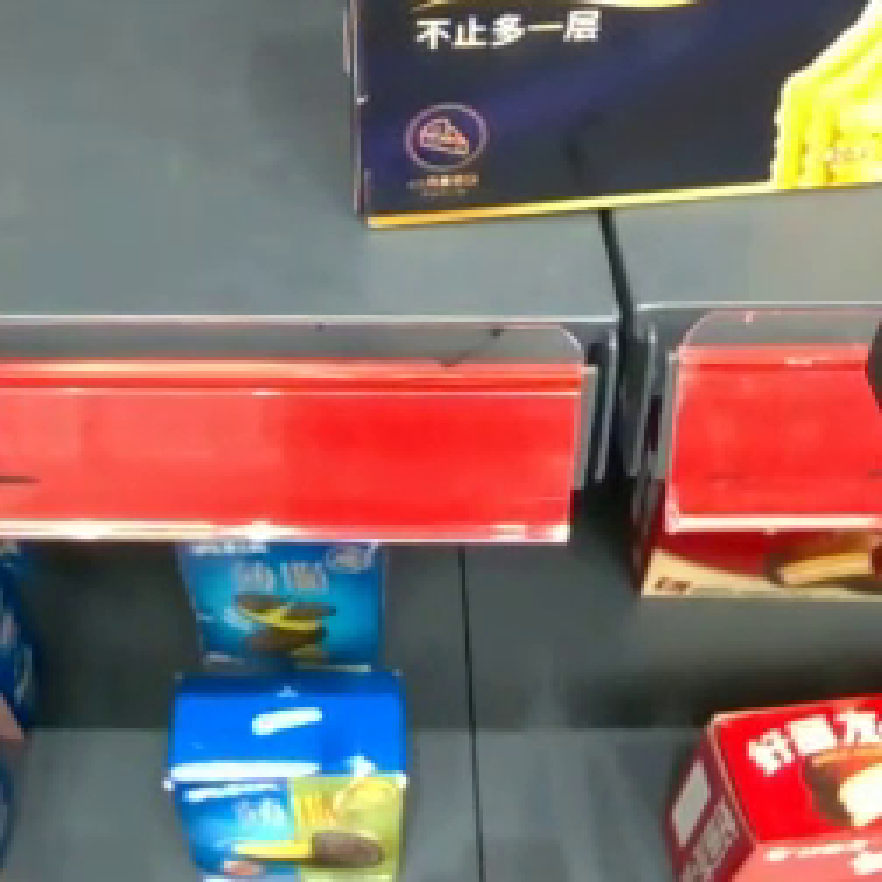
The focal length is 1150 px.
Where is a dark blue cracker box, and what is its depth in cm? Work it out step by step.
Pixel: (288, 778)
Edges: (169, 777), (404, 777)
Span in pixels = 404 - 169 = 235 px
True span: about 9.3 cm
Distance from the camera = focal length * true span / span in pixels = 1150 * 9.3 / 235 = 45.5 cm
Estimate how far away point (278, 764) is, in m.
0.46
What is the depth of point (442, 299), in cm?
24.0
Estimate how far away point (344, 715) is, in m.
0.47
